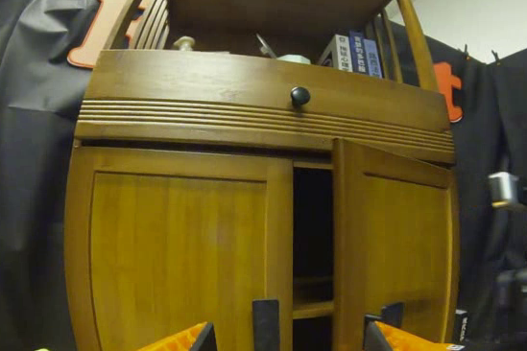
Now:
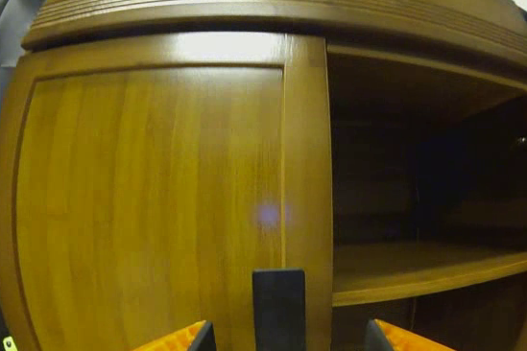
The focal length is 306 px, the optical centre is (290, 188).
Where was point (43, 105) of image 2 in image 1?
[106, 192]
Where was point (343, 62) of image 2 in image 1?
[303, 173]
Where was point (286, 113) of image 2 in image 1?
[266, 212]
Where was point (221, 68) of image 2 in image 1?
[228, 182]
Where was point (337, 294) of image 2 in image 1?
[295, 312]
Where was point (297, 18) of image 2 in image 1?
[275, 146]
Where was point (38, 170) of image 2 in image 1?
[108, 239]
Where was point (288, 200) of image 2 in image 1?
[267, 262]
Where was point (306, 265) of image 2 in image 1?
[279, 296]
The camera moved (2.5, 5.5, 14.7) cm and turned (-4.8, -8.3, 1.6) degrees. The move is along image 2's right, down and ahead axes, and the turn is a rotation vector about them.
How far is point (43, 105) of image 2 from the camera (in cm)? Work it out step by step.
Same point in image 1: (106, 192)
Lens distortion: too large to triangulate
Estimated depth ~ 16.1 cm
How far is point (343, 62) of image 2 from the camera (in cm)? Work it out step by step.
Same point in image 1: (303, 173)
Lens distortion: too large to triangulate
Estimated depth ~ 23.0 cm
